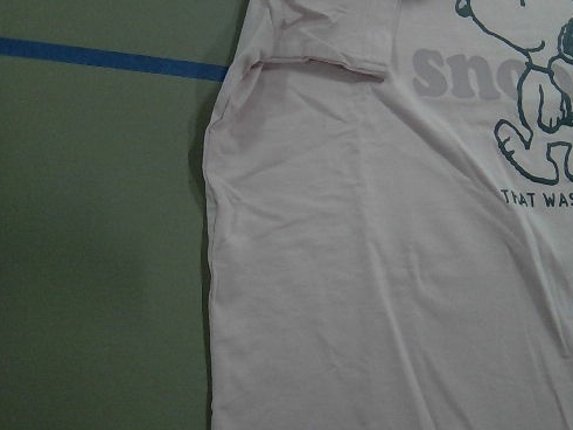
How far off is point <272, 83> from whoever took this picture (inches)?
13.0 in
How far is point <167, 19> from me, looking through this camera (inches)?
12.6 in
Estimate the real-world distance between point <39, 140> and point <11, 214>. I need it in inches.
1.6 in
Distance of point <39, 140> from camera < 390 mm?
yes
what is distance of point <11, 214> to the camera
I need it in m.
0.279 m
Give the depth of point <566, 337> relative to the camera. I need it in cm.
35.5 cm
